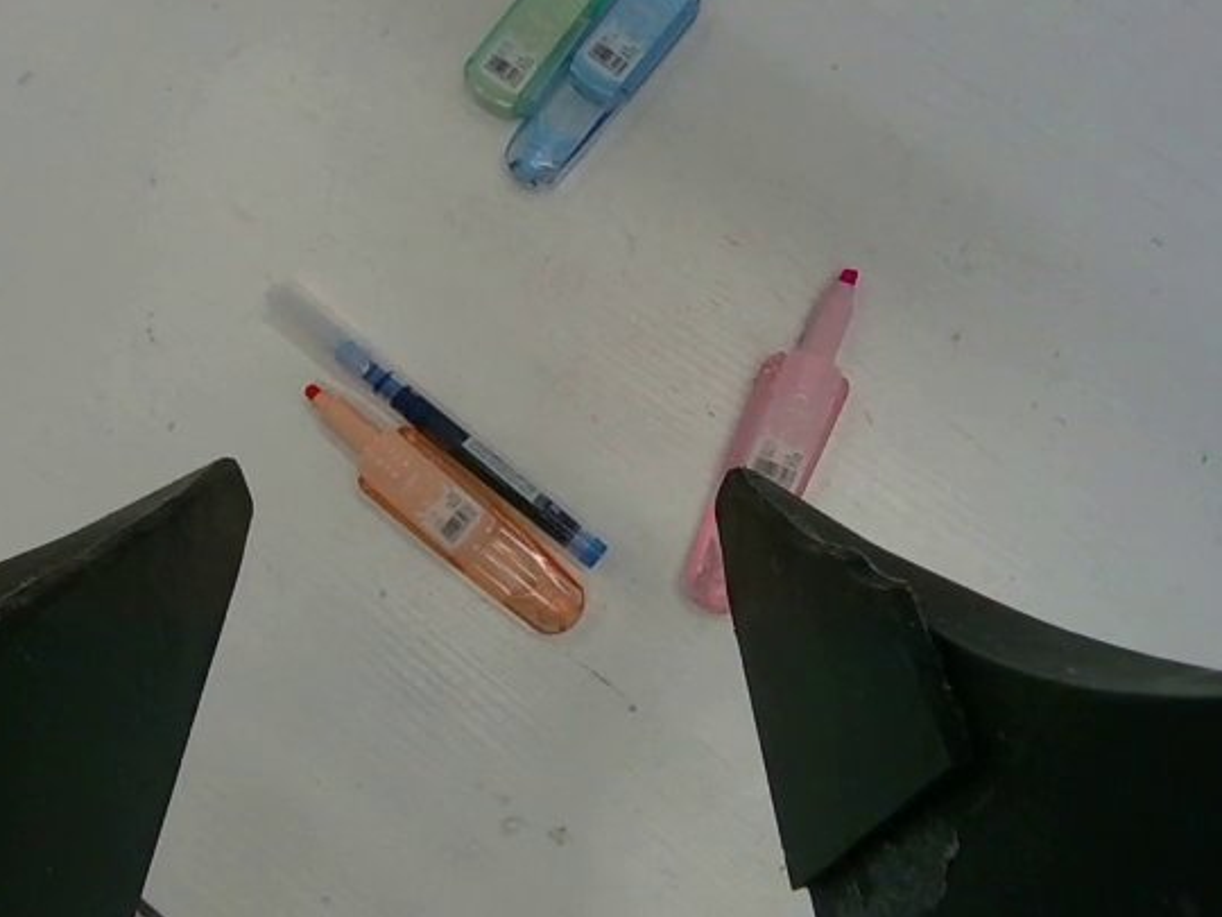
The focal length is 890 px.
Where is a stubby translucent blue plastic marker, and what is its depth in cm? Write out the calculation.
Pixel: (659, 3)
Edge pixels: (599, 22), (656, 66)
Size in the image = √((656 - 599)² + (66 - 22)²) = 72 px
True size ≈ 2.4 cm
Distance from the camera = focal length · true size / size in the image = 890 · 2.4 / 72 = 29.7 cm
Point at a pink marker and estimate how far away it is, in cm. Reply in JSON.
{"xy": [799, 388], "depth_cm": 27.5}
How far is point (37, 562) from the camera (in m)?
0.099
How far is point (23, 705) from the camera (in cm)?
8.4
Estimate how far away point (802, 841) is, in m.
0.108
